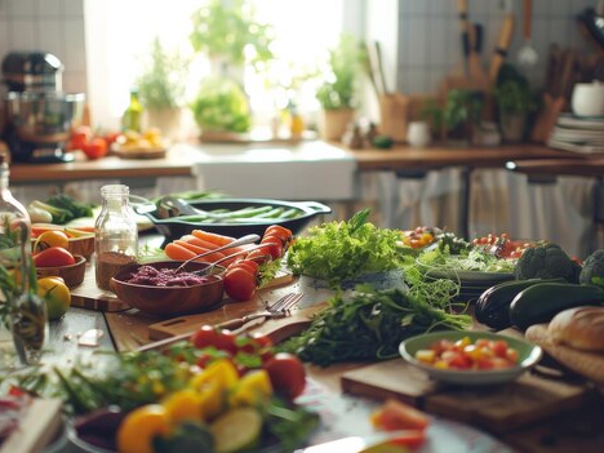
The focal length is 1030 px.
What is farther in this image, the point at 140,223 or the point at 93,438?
the point at 140,223

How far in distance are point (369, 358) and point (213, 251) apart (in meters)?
0.63

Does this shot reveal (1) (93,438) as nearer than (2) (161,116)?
Yes

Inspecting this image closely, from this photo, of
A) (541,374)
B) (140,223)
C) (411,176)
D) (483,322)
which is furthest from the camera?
(411,176)

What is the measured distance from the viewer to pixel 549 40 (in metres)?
5.50

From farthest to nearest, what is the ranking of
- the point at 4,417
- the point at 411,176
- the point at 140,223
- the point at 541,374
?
the point at 411,176 → the point at 140,223 → the point at 541,374 → the point at 4,417

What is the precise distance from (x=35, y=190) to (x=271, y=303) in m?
2.46

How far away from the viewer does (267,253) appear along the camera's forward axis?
2.40m

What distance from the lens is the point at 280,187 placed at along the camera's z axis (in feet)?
15.2

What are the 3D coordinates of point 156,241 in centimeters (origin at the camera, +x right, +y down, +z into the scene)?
(-42, 4, 295)

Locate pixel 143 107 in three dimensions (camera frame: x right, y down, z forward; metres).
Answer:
(-0.81, -0.61, 5.28)

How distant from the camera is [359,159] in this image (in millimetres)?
4665

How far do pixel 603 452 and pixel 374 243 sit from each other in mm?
1013

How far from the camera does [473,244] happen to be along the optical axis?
259 cm

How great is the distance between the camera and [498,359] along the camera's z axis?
166 cm

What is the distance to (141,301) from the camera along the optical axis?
211cm

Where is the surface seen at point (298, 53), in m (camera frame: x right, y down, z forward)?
(-0.02, -0.93, 5.54)

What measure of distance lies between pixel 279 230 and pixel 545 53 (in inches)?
132

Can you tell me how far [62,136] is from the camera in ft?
14.8

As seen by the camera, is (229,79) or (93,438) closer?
(93,438)

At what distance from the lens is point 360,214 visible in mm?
2464

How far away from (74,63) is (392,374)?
373cm

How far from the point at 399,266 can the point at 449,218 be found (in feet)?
7.66
